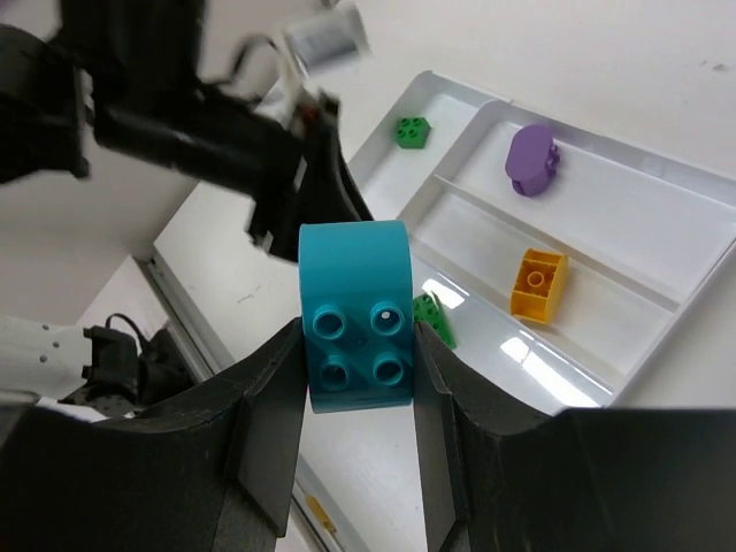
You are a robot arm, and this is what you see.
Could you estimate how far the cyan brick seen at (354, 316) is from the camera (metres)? Approximately 0.129 m.
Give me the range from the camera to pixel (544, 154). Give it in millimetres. Looks like 427 mm.
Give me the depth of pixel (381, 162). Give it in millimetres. Maybe 572 mm.
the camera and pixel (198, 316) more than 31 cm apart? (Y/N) Y.
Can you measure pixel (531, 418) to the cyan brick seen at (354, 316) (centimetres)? They're about 6.6 cm apart.
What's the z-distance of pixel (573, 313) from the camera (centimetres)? 39.5 cm.
